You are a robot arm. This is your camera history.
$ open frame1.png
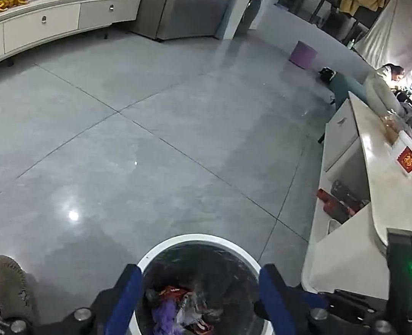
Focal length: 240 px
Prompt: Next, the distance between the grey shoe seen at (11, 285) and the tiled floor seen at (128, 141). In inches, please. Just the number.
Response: 26.6

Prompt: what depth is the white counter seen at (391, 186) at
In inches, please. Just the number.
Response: 21.0

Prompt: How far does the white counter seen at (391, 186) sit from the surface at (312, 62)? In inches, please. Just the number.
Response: 135.2

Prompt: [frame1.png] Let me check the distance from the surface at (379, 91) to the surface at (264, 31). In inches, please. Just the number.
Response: 112.3

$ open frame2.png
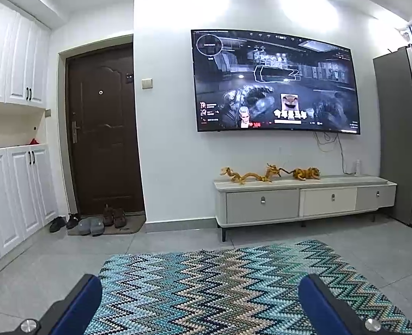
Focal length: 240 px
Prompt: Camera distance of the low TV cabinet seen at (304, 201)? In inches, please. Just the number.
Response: 67.7

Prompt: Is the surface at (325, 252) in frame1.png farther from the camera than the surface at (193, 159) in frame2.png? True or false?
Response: False.

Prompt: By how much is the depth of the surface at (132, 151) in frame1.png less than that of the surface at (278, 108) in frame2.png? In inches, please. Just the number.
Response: 38.6

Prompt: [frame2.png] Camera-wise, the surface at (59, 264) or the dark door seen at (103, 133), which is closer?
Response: surface at (59, 264)

